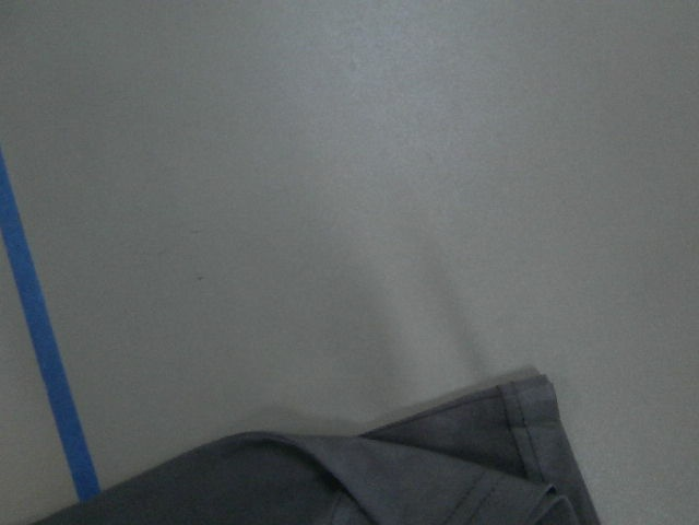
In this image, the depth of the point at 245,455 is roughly 0.212m.
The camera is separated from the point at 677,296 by 0.223m.
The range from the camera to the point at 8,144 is 0.235m.
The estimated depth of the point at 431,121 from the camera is 0.236m.
